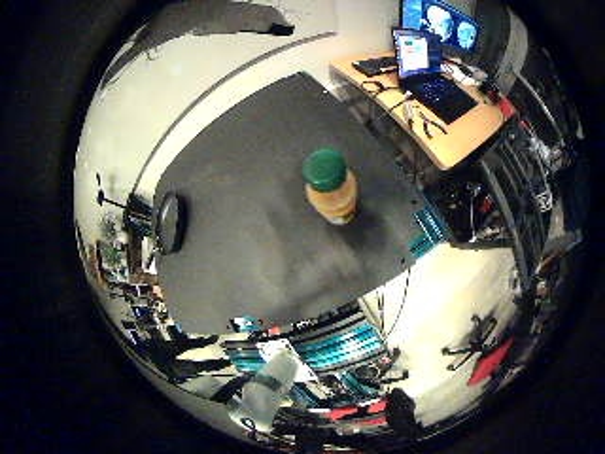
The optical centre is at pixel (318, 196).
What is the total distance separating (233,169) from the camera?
429 mm

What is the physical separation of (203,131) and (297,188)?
705mm

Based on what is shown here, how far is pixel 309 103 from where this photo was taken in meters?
0.476

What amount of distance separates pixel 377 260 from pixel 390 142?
1162mm

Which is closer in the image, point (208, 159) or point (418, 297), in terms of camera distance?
point (208, 159)

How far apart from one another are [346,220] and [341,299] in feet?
0.571

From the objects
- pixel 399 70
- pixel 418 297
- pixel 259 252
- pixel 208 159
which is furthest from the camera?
pixel 418 297

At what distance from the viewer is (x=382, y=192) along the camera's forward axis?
0.322 meters

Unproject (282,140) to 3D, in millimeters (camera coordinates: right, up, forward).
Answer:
(-135, 167, 430)

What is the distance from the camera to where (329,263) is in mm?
291

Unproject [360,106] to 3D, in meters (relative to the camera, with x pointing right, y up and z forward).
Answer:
(0.287, 0.721, 1.068)

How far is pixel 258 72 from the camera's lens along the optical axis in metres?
0.532

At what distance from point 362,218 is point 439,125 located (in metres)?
0.401

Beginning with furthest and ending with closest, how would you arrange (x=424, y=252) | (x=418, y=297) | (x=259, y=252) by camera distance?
(x=418, y=297)
(x=259, y=252)
(x=424, y=252)

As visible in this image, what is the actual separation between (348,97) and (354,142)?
72.3cm

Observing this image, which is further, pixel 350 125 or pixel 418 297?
pixel 418 297

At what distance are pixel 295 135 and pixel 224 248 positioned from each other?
39.8cm

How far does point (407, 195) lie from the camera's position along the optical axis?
311 mm

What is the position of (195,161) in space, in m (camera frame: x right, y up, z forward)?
(-0.588, 0.146, 0.502)

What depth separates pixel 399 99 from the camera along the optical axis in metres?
0.423

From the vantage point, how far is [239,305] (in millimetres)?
281

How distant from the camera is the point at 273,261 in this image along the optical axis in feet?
1.015

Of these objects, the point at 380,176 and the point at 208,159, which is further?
the point at 208,159
